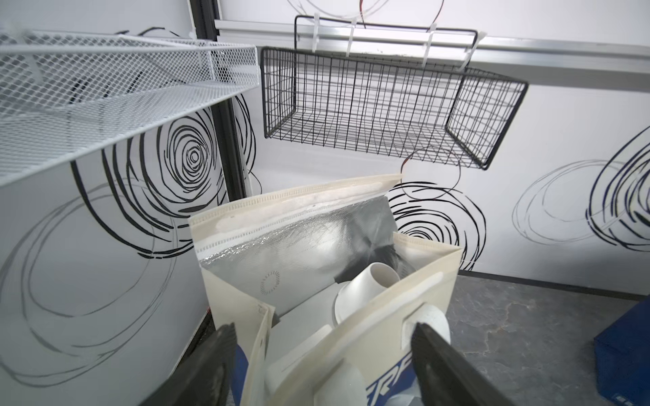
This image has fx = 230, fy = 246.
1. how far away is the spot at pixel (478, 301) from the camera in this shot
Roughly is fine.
48 centimeters.
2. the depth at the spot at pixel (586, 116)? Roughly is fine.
39 centimeters.
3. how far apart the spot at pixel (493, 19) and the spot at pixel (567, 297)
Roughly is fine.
56 centimeters.
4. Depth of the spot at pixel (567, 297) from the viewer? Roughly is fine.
50 centimeters.
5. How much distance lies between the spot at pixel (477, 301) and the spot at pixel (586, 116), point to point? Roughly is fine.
37 centimeters.
